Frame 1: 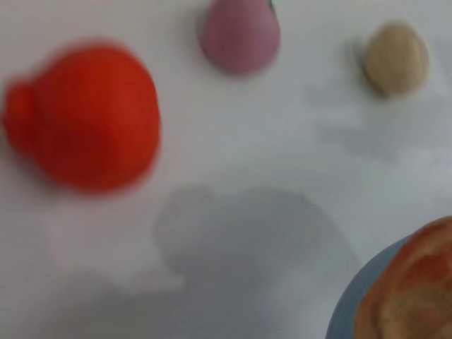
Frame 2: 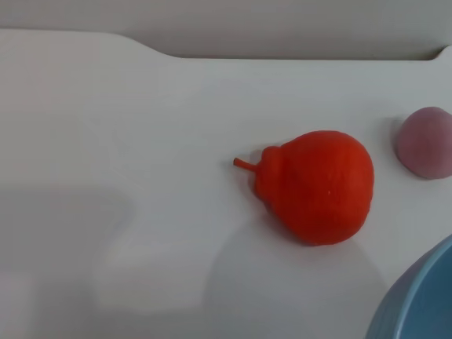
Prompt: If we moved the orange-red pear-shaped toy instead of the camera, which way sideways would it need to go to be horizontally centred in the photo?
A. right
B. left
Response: B. left

